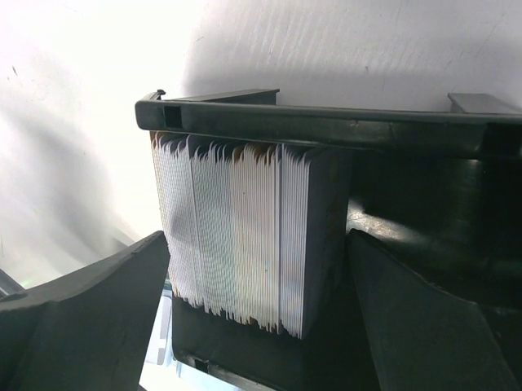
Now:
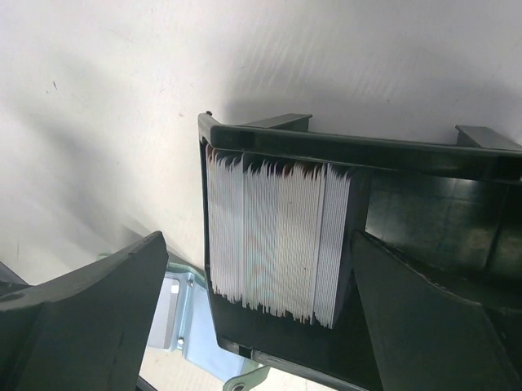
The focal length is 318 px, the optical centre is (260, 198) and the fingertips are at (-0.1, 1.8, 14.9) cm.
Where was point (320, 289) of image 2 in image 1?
[285, 293]
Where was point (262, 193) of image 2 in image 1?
[212, 183]
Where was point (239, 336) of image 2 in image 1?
[197, 347]
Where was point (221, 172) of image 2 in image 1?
[166, 159]
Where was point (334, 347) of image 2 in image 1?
[307, 362]
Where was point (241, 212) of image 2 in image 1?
[192, 205]
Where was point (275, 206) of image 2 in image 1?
[227, 197]
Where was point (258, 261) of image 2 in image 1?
[215, 261]
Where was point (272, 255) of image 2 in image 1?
[230, 254]
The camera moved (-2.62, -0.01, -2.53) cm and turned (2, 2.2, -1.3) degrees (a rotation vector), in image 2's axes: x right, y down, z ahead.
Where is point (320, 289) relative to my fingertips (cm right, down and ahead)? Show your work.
In image 1: (285, 293)
Lens distortion: small
Without the rotation = (285, 293) rotated by (-2, -2.2, 1.3) degrees = (271, 305)
Shift in x = 271 − 320 = -49 px
Pixels from centre = 271 − 260 = 11 px
Depth = (focal length × move right − pixels from centre × move ahead) / shift = (318 × (-2.62) − 11 × (-2.53)) / (-49) = (-833.16 − (-27.83)) / (-49) = -805.33 / (-49) = 16.4 cm
Right of the camera = (x − centre x) × depth / focal length = (320 − 260) × 16.4 / 318 = 3.1 cm
Down from the camera = (y − centre y) × depth / focal length = (289 − 198) × 16.4 / 318 = 4.7 cm
From the fingertips = (right, down, depth) − fingertips = (3.1, 4.7, 16.4) − (-0.1, 1.8, 14.9) = (3.2, 2.9, 1.5) cm
Between the fingers? no
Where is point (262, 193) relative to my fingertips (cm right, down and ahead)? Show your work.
In image 1: (212, 183)
Lens distortion: small
Without the rotation = (212, 183) rotated by (-2, -2.2, 1.3) degrees = (200, 193)
Shift in x = 200 − 262 = -62 px
Pixels from centre = 200 − 260 = -60 px
Depth = (focal length × move right − pixels from centre × move ahead) / shift = (318 × (-2.62) − (-60) × (-2.53)) / (-62) = (-833.16 − 151.8) / (-62) = -984.96 / (-62) = 15.9 cm
Right of the camera = (x − centre x) × depth / focal length = (262 − 260) × 15.9 / 318 = 0.1 cm
Down from the camera = (y − centre y) × depth / focal length = (193 − 198) × 15.9 / 318 = -0.2 cm
From the fingertips = (right, down, depth) − fingertips = (0.1, -0.2, 15.9) − (-0.1, 1.8, 14.9) = (0.2, -2.0, 1.0) cm
Between the fingers? no
